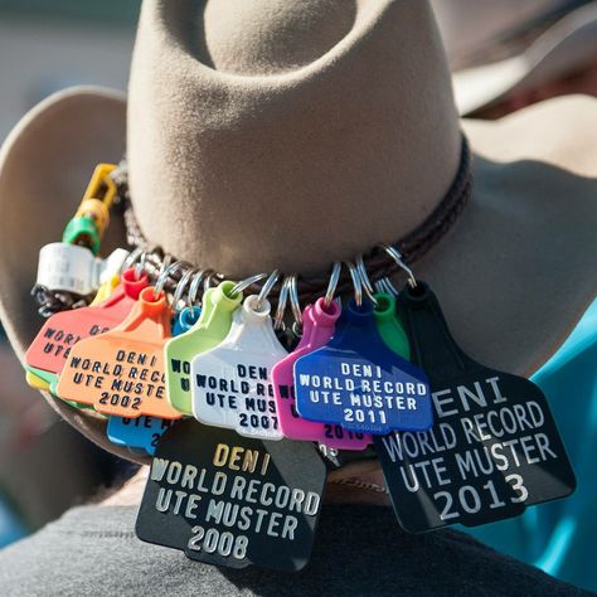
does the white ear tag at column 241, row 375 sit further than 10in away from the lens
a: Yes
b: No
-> a
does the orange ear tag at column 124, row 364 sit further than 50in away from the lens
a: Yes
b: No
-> b
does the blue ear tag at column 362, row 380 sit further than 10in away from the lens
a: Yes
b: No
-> a
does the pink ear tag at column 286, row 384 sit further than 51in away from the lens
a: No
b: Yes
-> a
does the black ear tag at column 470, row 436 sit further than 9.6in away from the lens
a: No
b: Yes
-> b
